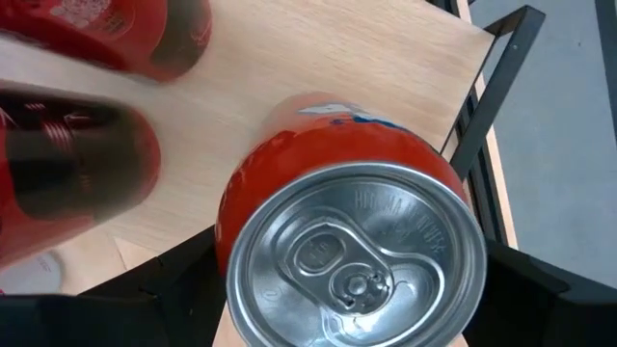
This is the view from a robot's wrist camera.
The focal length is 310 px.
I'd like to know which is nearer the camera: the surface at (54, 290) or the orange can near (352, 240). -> The orange can near (352, 240).
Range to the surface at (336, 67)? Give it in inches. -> Approximately 7.3 inches.
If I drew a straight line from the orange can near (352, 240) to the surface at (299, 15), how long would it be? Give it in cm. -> Estimated: 15.2 centimeters.
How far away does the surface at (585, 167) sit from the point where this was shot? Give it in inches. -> Approximately 43.8 inches.
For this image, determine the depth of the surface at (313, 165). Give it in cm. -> 6.8 centimeters.
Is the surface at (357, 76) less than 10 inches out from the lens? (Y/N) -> Y
